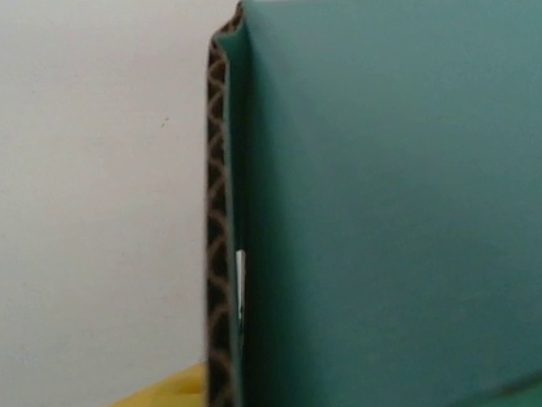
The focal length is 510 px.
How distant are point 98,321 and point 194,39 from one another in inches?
5.86

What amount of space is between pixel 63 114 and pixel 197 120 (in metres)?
0.06

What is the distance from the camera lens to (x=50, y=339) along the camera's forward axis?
177 millimetres

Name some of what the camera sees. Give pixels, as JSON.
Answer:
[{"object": "paper box", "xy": [424, 211]}]

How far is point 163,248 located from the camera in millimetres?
202

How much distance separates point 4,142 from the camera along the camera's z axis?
209 mm

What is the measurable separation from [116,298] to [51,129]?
8.2 centimetres

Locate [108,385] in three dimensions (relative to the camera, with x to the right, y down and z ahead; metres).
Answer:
(-0.056, 0.063, 0.174)

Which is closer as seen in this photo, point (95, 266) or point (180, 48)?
point (95, 266)

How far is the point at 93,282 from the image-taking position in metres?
0.19

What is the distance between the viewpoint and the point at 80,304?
185mm

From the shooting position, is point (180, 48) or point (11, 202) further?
point (180, 48)

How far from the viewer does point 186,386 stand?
8.1 centimetres

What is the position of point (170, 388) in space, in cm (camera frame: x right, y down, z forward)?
(-1.6, 2.9, 8.0)

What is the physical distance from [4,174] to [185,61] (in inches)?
3.93

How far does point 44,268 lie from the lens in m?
0.19

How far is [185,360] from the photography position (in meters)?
0.18
